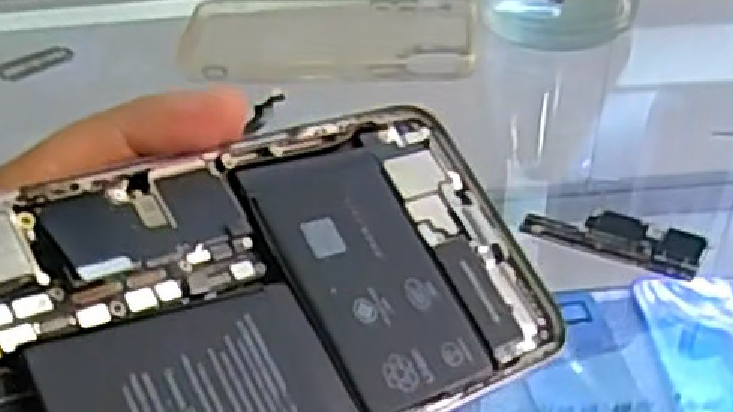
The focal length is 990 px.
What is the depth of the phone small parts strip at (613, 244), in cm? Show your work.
Edges: (524, 215), (700, 265)
Actual span ≈ 7.1 cm
Span in pixels = √((700 - 524)² + (265 - 215)²) = 183 px
Distance = focal length × actual span / span in pixels = 990 × 7.1 / 183 = 38.4 cm
